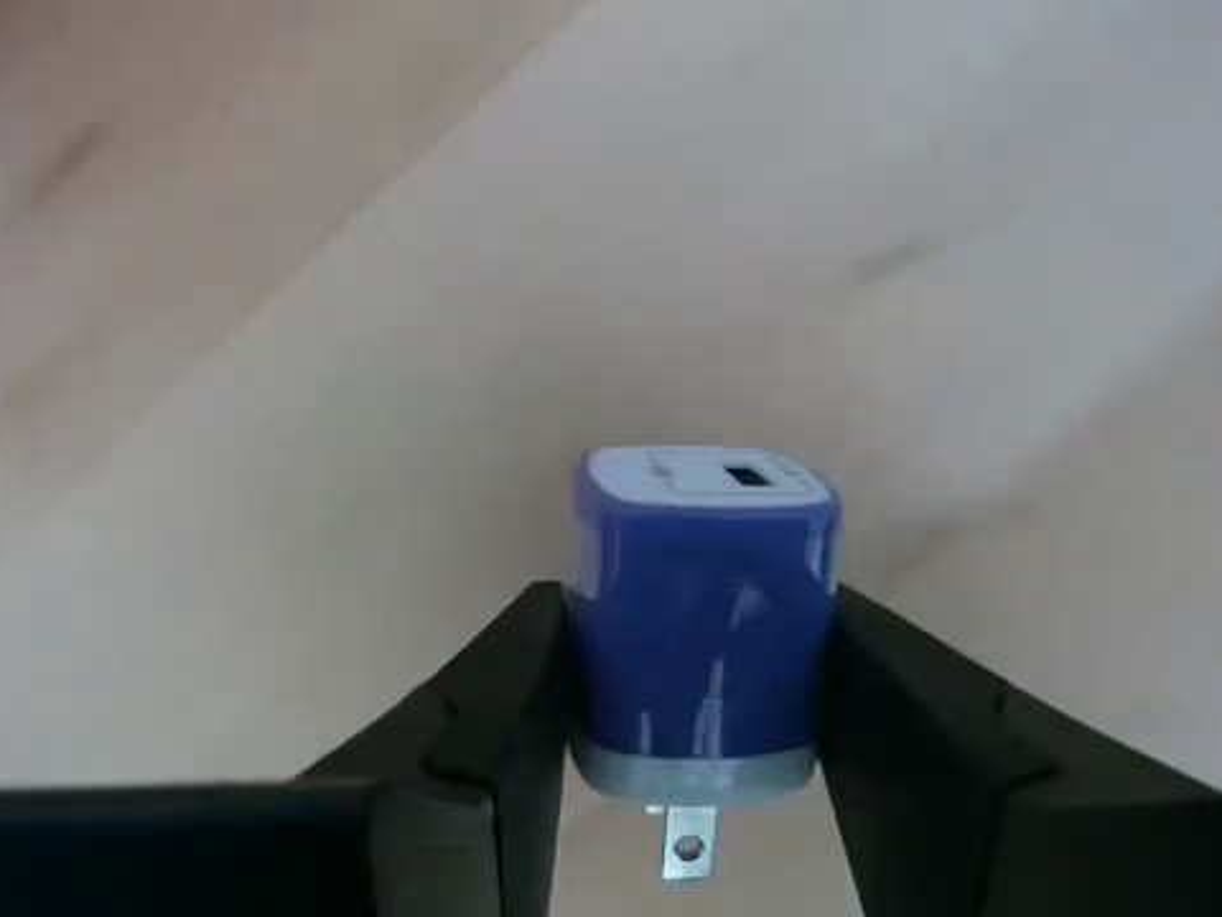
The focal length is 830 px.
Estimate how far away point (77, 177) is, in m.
0.112
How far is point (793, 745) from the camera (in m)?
0.089
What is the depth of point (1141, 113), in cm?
11.4
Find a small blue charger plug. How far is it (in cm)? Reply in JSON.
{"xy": [698, 594], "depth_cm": 8.5}
